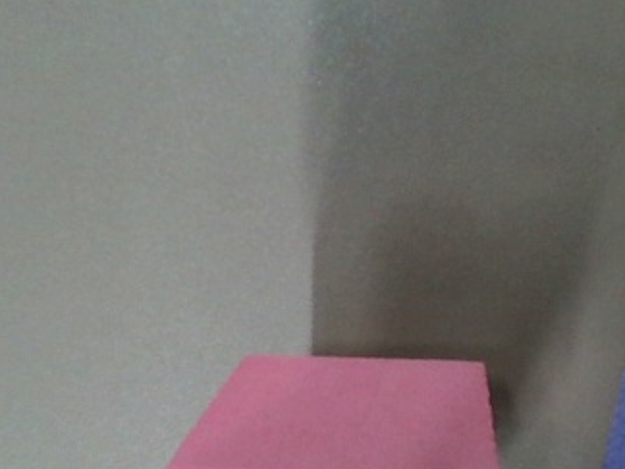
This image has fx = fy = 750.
Prompt: Could you estimate how far the surface at 440,236 is from the camera, in cm?
Response: About 20.8 centimetres.

Prompt: please estimate depth for the surface at 255,153
Give it in cm.
Response: About 21.3 centimetres.

Prompt: Depth estimate for the surface at 190,33, please. Give it in cm.
Response: About 21.0 centimetres.

Prompt: Give me the depth of the surface at 342,265. Give it in cm.
Response: About 21.4 centimetres.

Prompt: From the camera, how far is the surface at 286,68, in cm?
Response: About 20.8 centimetres.

Prompt: is the surface at 417,141 closer than 10 centimetres to the camera
Response: No.

Prompt: What's the depth to the surface at 361,232, in cm?
Response: About 21.2 centimetres.

